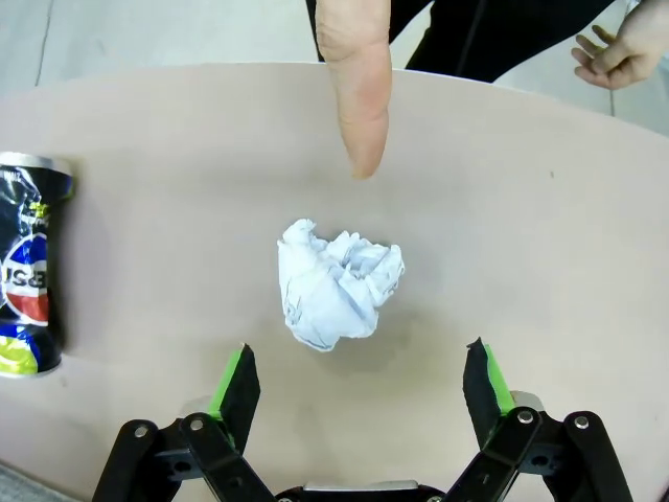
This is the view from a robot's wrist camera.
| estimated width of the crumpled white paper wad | 1.9 inches |
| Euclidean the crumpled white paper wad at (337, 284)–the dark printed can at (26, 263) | 6.0 inches |
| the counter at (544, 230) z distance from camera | 7.2 inches |
